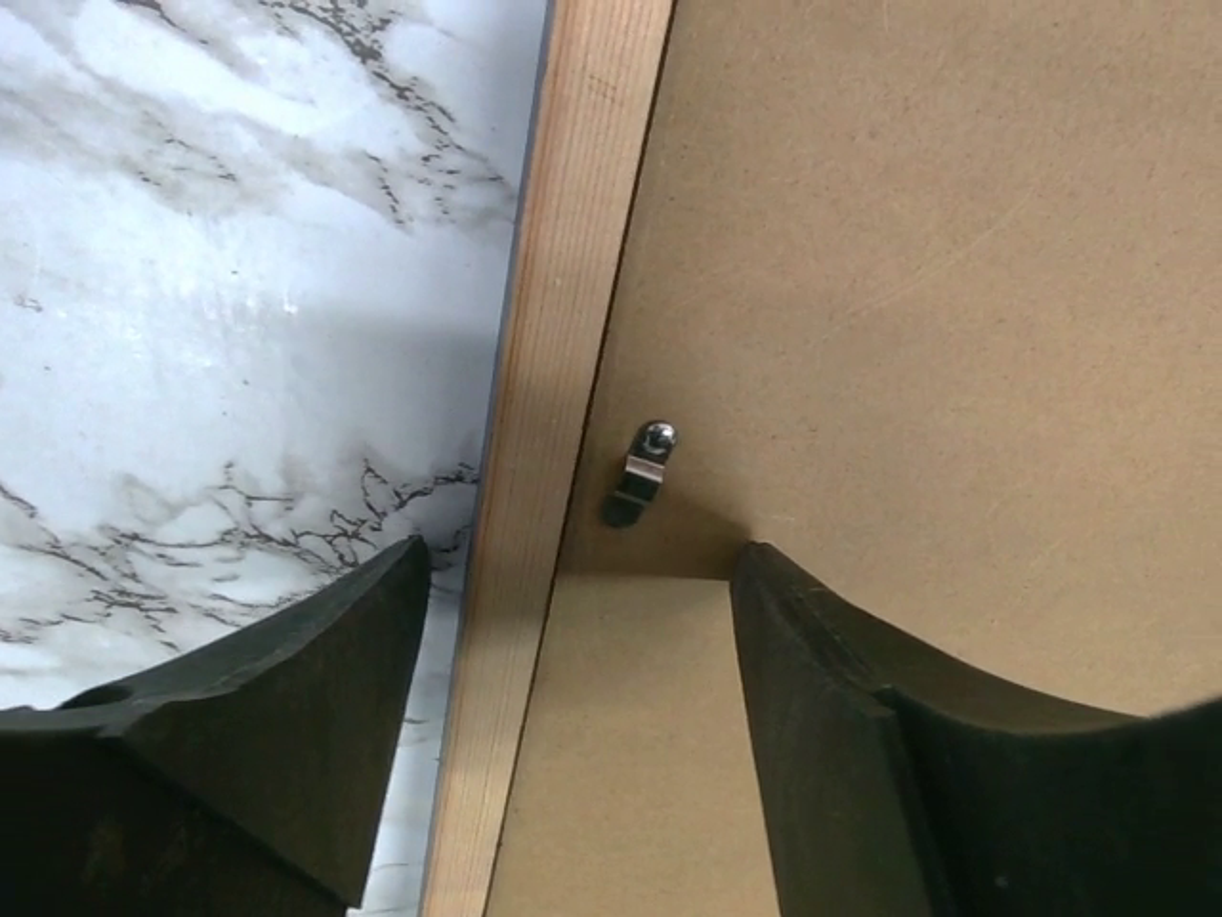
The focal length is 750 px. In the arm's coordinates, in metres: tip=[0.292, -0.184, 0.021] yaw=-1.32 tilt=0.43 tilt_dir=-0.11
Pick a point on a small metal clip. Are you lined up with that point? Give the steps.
Small metal clip: at (655, 440)
Spot straight below the gripper: (583, 558)
Offset right in the image ≈ 0.015 m
Offset up in the image ≈ 0.025 m
Image right, in the arm's axes = (cos(yaw), sin(yaw)) = (cos(-1.32), sin(-1.32)) = (0.248, -0.969)
Image up, in the arm's axes = (-sin(yaw), cos(yaw)) = (0.969, 0.248)
Move = offset right · image right + offset up · image up = 0.015 · (0.248, -0.969) + 0.025 · (0.969, 0.248) = (0.028, -0.008) m
New position = tip + move = (0.292, -0.184) + (0.028, -0.008) = (0.320, -0.192) m
Distance to move = √(0.028² + (-0.008)²) = 0.029 m
Lined up (within 0.02 m)? 0.029 ≥ 0.02, so no
